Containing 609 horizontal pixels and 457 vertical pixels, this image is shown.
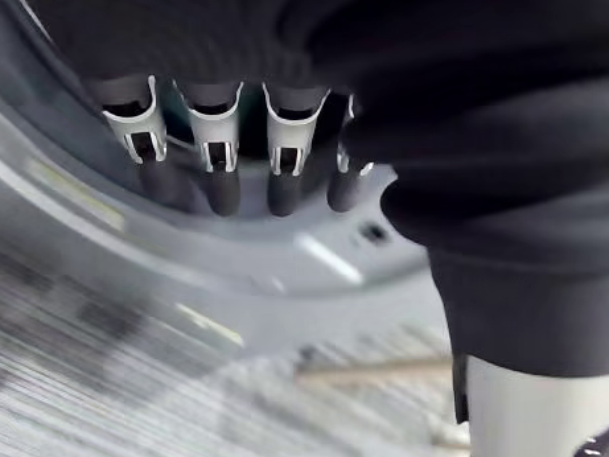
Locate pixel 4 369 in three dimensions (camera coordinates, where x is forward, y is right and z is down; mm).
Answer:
(524, -398, 188)

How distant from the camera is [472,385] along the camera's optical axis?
0.099m

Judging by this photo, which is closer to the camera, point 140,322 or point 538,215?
point 538,215

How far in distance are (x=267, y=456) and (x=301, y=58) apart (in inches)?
28.11

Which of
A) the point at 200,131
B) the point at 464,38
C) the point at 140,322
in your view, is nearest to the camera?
the point at 464,38

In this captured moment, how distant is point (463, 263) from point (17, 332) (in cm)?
64.1

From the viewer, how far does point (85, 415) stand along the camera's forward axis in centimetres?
54.6

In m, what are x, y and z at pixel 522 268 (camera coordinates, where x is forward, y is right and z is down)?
(0.073, 0.040, 0.008)

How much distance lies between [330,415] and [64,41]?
75.8cm

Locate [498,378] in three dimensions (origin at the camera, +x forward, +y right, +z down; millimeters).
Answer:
(91, 45, 35)

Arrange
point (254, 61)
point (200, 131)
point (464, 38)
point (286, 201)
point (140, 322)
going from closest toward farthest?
point (464, 38) → point (254, 61) → point (200, 131) → point (286, 201) → point (140, 322)

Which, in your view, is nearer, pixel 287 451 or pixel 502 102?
pixel 502 102

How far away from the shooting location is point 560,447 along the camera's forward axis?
3.43 inches

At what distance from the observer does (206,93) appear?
12.6 centimetres

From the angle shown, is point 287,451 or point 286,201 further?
point 287,451

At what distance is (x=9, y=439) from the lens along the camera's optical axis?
504mm

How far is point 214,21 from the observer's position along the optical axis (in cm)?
7.5

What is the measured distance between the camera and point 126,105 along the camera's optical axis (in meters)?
0.131

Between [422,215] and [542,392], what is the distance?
1.89 inches

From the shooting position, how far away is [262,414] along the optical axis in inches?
26.25

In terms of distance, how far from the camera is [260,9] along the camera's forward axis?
0.072 meters

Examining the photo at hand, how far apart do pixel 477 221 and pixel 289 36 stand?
0.149ft

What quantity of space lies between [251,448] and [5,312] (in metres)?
0.417
